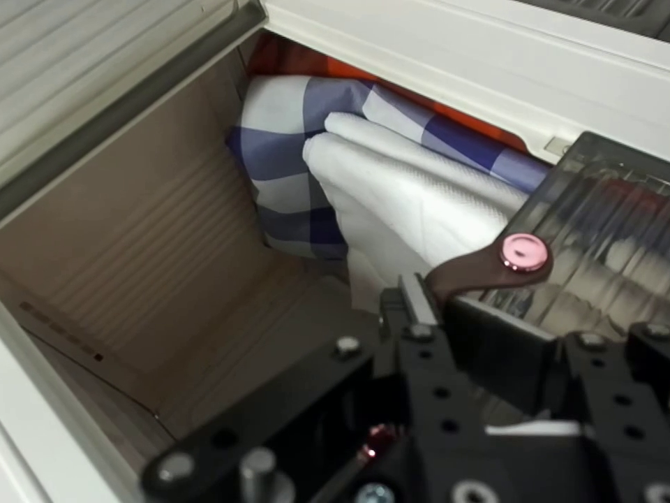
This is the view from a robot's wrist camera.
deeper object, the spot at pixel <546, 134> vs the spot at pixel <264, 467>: spot at pixel <546, 134>
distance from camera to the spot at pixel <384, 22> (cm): 27.5
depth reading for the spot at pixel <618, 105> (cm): 21.3
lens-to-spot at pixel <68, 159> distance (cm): 26.5
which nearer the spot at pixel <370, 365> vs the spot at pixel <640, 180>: spot at pixel <370, 365>
